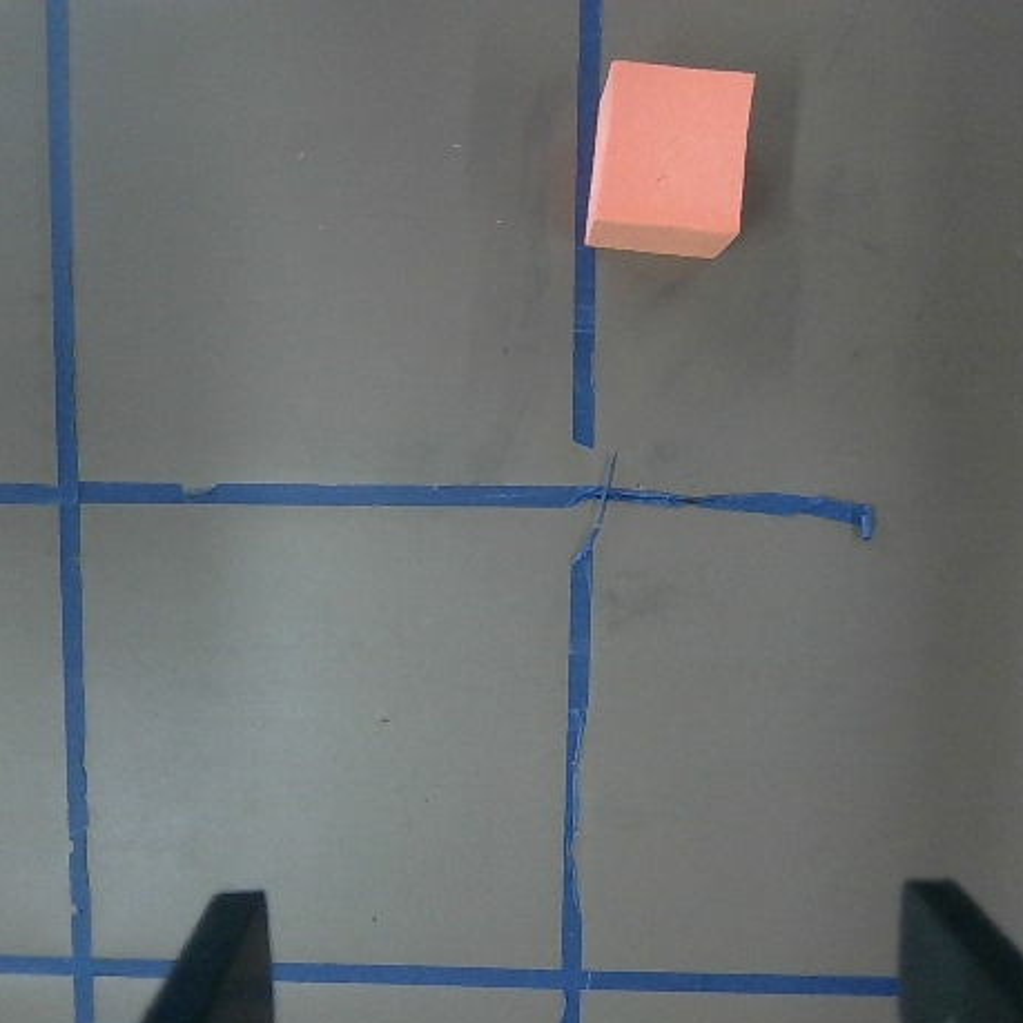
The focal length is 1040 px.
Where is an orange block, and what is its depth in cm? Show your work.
Location: (671, 123)
Edges: (660, 253), (679, 67)
Size in pixels = √((679 - 660)² + (253 - 67)²) = 187 px
Physical size ≈ 7.3 cm
Distance from the camera = focal length · physical size / size in pixels = 1040 · 7.3 / 187 = 40.6 cm
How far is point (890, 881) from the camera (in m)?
0.502
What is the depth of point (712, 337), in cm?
47.7
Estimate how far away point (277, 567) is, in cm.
49.5
